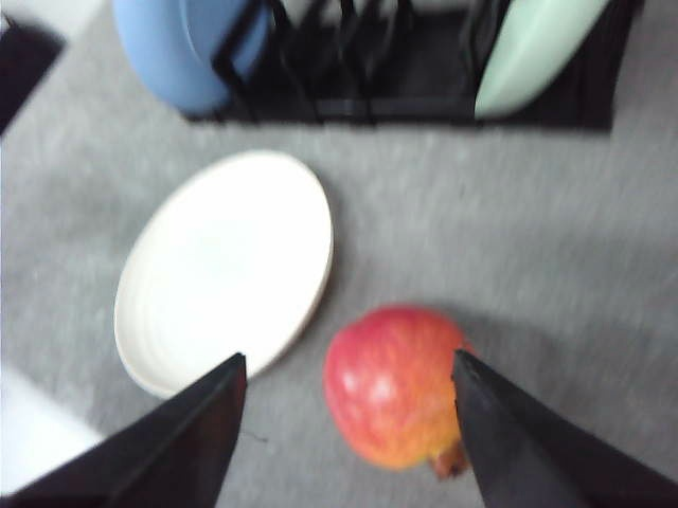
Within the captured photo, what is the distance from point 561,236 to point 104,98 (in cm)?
59.7

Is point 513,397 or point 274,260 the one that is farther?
point 274,260

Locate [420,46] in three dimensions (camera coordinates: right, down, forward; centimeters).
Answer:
(5.9, -16.9, 39.2)

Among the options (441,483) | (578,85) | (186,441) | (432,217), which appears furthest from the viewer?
(432,217)

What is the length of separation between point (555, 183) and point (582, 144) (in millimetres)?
30

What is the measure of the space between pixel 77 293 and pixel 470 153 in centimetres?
38.8

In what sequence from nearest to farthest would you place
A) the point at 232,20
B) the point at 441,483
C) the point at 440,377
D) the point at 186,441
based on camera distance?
the point at 186,441 → the point at 440,377 → the point at 441,483 → the point at 232,20

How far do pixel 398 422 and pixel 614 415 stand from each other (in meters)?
0.11

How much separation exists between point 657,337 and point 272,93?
35.5cm

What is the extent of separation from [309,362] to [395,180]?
0.469 feet

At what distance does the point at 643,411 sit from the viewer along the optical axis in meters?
0.22

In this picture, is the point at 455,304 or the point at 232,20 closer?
the point at 455,304

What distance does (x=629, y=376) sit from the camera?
230mm

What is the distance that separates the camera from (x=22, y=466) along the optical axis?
1.310 ft

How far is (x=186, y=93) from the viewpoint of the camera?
1.308 feet

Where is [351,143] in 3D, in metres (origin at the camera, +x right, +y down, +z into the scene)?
(0.002, -0.089, 0.387)

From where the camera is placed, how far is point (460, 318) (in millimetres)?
281

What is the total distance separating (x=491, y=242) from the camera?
0.962 ft

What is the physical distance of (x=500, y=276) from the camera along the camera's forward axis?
11.07 inches

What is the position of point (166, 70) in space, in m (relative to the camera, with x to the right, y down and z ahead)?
(-0.140, -0.141, 0.372)

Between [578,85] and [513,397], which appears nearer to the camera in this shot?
[513,397]

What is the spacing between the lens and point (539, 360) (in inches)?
9.92

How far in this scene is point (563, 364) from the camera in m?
0.25
